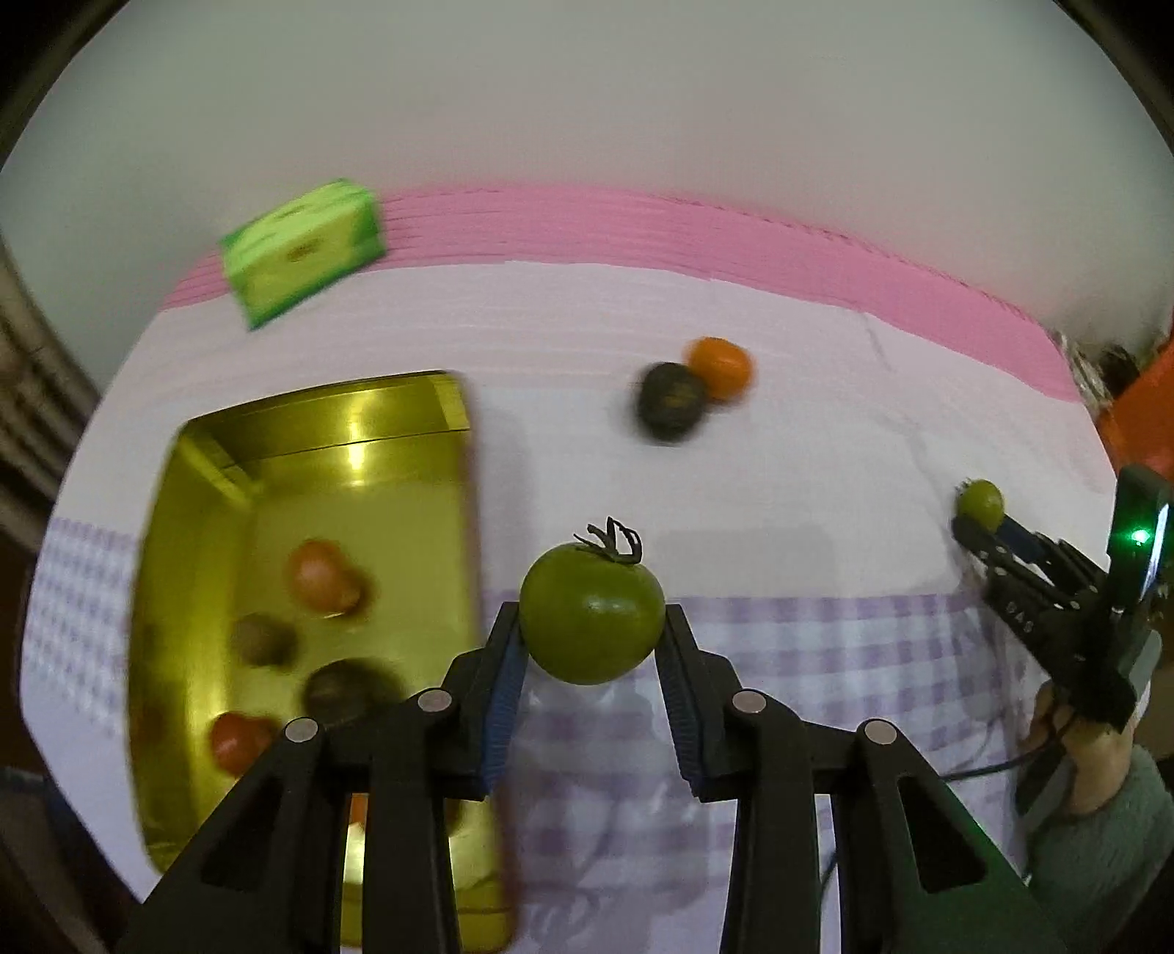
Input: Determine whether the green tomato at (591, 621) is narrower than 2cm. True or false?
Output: false
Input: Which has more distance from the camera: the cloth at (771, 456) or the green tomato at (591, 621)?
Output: cloth
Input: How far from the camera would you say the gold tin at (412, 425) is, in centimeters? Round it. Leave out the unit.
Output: 21
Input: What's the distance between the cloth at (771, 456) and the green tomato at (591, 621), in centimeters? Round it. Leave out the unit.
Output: 18
